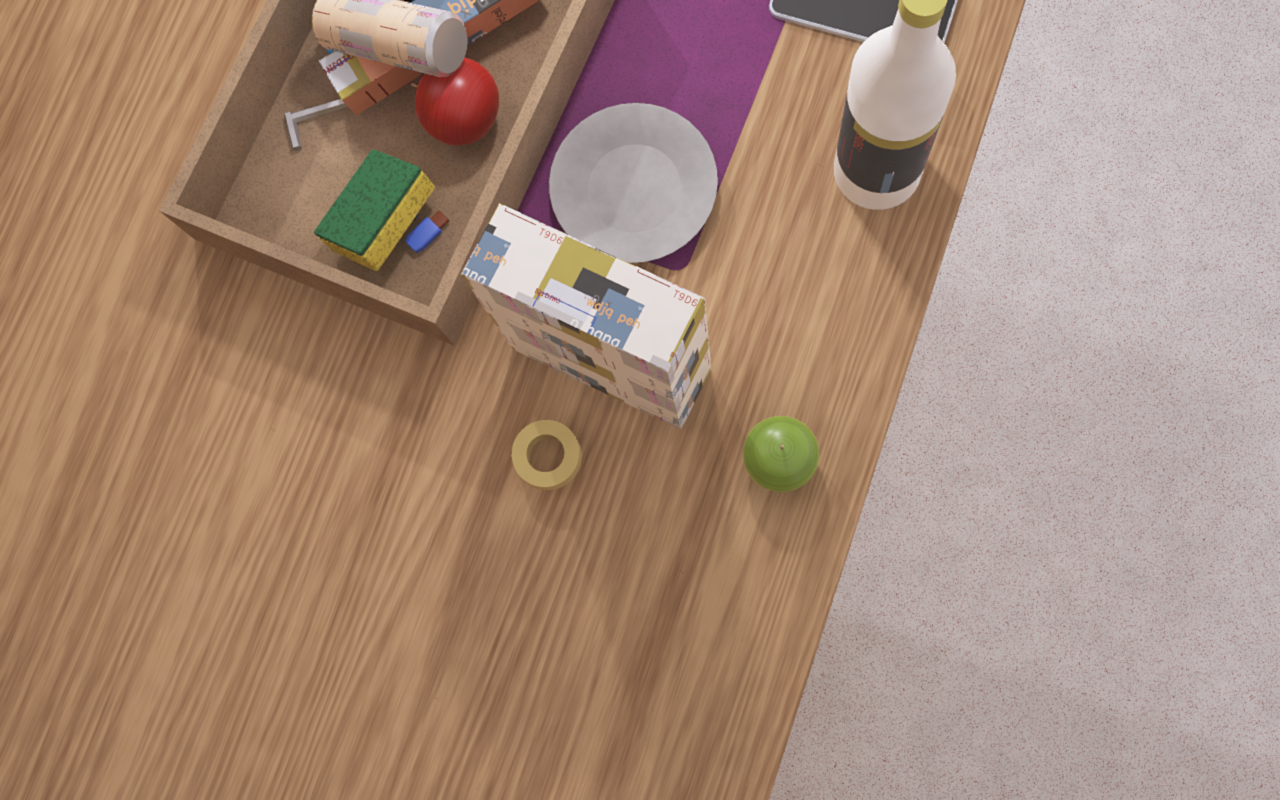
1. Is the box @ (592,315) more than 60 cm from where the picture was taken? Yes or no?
yes
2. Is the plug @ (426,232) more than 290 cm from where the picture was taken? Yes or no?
no
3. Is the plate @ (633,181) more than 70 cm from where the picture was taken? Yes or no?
yes
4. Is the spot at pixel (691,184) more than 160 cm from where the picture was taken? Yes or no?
no
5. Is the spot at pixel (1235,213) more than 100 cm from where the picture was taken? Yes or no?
yes
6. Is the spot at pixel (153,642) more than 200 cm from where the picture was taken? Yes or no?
no
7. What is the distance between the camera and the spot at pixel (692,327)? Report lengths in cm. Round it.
~92 cm
